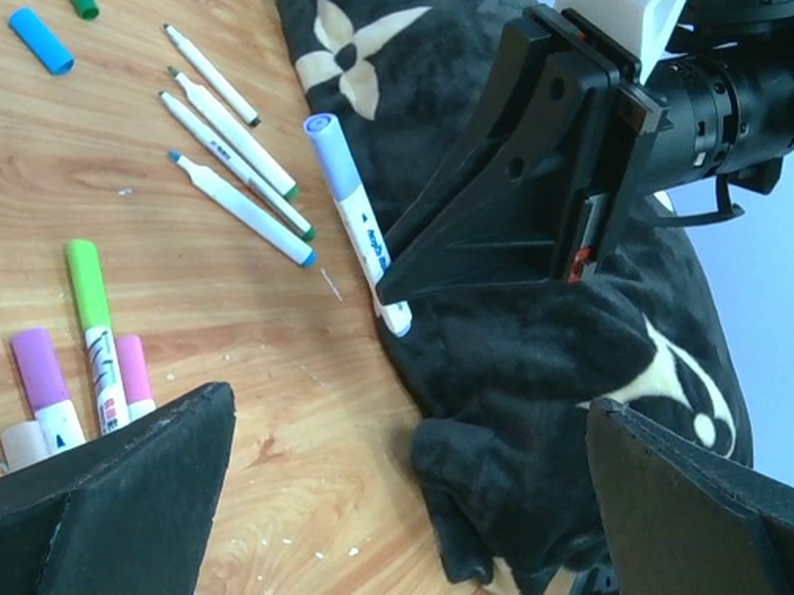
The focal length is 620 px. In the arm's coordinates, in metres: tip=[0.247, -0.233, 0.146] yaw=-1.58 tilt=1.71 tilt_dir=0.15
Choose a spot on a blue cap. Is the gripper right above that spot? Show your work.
Blue cap: at (29, 25)
Going straight down, the gripper lands at: (91, 589)
Offset right in the picture ~ -0.155 m
Offset up in the picture ~ 0.216 m
Picture right, in the arm's axes = (cos(yaw), sin(yaw)) = (cos(-1.58), sin(-1.58)) = (-0.009, -1.000)
Picture up, in the arm's axes = (-sin(yaw), cos(yaw)) = (1.000, -0.009)
Move = offset right * picture right + offset up * picture up = -0.155 * (-0.009, -1.000) + 0.216 * (1.000, -0.009) = (0.217, 0.153) m
Goal = tip + move = (0.247, -0.233) + (0.217, 0.153) = (0.464, -0.080) m
Length of the move = sqrt(0.217**2 + 0.153**2) = 0.266 m
Lined up (within 0.02 m)? 0.266 >= 0.02, so no
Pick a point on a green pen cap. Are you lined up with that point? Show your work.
Green pen cap: at (84, 260)
Going straight down, the gripper lands at: (91, 589)
Offset right in the picture ~ -0.068 m
Offset up in the picture ~ 0.109 m
Picture right, in the arm's axes = (cos(yaw), sin(yaw)) = (cos(-1.58), sin(-1.58)) = (-0.009, -1.000)
Picture up, in the arm's axes = (-sin(yaw), cos(yaw)) = (1.000, -0.009)
Move = offset right * picture right + offset up * picture up = -0.068 * (-0.009, -1.000) + 0.109 * (1.000, -0.009) = (0.110, 0.067) m
Goal = tip + move = (0.247, -0.233) + (0.110, 0.067) = (0.357, -0.166) m
Length of the move = sqrt(0.110**2 + 0.067**2) = 0.129 m
Lined up (within 0.02 m)? 0.129 >= 0.02, so no
